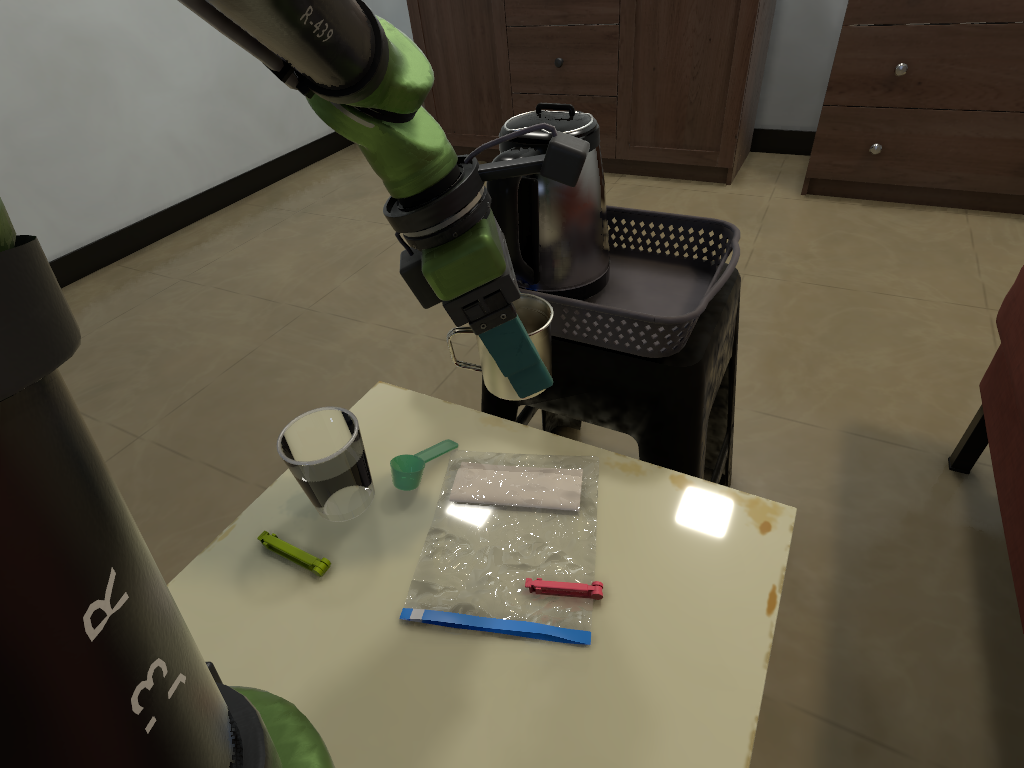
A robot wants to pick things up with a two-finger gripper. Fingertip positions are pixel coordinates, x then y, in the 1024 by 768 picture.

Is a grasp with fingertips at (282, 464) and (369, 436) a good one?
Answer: Yes

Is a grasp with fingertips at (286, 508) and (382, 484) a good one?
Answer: No

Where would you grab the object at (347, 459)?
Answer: [[282, 474], [370, 436]]

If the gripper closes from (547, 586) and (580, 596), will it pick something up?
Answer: No

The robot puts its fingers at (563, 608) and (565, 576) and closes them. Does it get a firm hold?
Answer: Yes

